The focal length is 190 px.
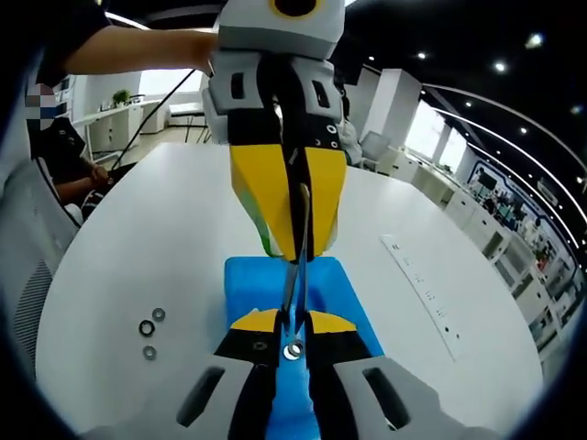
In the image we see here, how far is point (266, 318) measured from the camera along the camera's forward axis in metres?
0.09

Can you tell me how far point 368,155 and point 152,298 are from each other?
2.40 metres

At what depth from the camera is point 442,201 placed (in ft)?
8.89

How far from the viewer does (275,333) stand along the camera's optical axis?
0.259ft

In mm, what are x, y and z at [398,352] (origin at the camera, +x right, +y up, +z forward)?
(129, -160, 177)

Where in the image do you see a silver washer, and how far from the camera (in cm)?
(292, 350), 15.8 cm

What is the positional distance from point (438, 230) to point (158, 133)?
4526 millimetres

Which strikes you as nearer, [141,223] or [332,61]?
[141,223]

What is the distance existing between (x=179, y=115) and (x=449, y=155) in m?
6.37

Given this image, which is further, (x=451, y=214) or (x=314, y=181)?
(x=451, y=214)

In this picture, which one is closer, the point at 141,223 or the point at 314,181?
the point at 314,181

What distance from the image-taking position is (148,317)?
14.0cm

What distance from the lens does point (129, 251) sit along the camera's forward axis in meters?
0.19

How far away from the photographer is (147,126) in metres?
2.67

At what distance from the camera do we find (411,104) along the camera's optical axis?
3.04 m

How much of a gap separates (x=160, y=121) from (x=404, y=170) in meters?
4.77

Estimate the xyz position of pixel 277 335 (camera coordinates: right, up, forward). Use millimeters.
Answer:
(-8, -51, 78)

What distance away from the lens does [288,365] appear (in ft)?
0.48
